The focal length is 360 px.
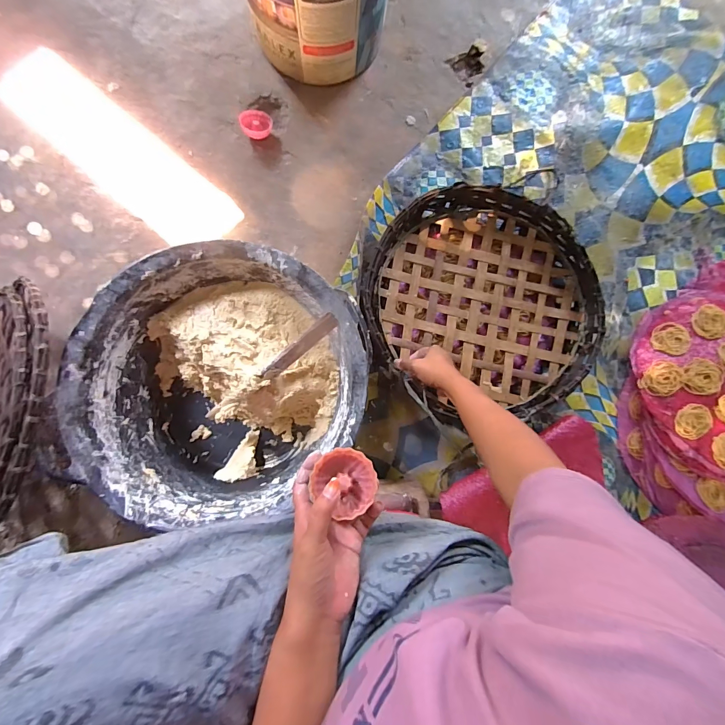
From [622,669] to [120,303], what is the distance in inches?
25.09

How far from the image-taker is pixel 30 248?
0.69m

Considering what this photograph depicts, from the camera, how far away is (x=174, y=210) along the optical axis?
704 millimetres

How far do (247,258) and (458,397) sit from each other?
1.246 ft

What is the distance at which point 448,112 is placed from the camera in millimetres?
781

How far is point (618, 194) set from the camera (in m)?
0.79

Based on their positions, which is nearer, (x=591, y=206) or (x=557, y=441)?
(x=557, y=441)

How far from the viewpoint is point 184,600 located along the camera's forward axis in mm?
293

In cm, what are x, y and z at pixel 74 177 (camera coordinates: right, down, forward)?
(-55.6, -35.8, 70.1)

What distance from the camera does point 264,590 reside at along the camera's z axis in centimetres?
32.0

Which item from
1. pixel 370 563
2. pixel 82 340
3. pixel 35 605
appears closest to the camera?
pixel 35 605

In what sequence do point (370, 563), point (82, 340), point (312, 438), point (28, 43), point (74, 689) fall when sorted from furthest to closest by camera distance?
point (28, 43), point (312, 438), point (82, 340), point (370, 563), point (74, 689)

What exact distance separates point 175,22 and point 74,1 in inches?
8.22

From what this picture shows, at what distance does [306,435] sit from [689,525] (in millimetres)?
755

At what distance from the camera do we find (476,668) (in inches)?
7.30

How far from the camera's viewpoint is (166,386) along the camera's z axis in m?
0.67

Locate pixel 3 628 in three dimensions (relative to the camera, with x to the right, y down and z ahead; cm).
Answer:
(-25.6, 19.0, 25.9)

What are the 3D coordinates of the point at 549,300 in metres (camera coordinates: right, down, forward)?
(0.385, -0.127, 0.746)

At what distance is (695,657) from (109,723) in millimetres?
340

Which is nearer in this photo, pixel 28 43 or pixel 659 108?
pixel 28 43

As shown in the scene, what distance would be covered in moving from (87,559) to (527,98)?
1073 millimetres

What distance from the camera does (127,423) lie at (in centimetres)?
57.5

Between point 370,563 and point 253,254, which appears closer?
point 370,563
